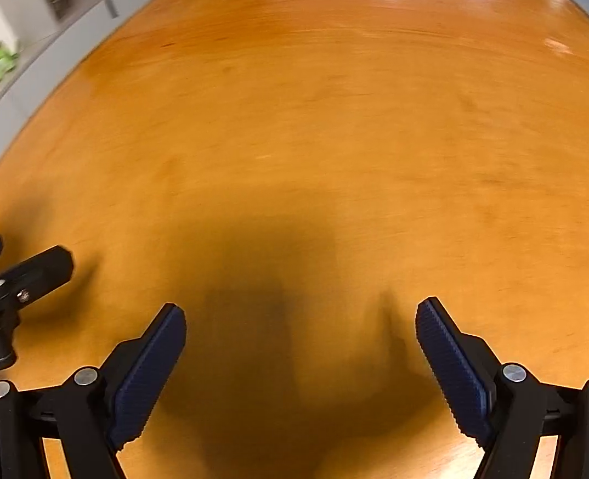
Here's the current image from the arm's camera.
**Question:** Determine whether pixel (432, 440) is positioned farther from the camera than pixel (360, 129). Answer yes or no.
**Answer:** no

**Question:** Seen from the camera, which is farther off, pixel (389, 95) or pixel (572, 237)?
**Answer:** pixel (389, 95)

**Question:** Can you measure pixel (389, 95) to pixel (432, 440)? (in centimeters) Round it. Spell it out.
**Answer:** twenty centimetres

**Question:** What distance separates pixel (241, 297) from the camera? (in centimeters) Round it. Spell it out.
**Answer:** fifteen centimetres

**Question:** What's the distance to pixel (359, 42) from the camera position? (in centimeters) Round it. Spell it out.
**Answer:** twenty-five centimetres

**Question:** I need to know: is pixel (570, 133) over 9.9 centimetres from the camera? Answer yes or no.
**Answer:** yes

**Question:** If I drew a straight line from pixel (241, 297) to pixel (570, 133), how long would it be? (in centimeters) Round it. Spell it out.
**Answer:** twenty-four centimetres

